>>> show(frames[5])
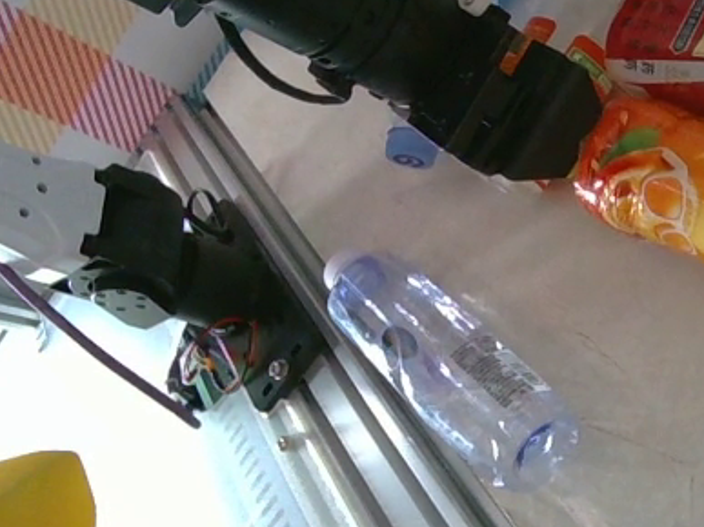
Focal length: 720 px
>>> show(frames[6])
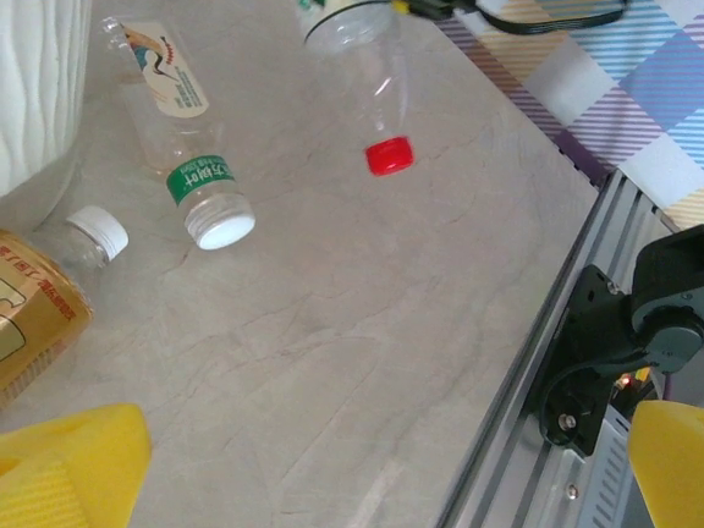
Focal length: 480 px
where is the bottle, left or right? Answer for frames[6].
left
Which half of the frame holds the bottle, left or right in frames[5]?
right
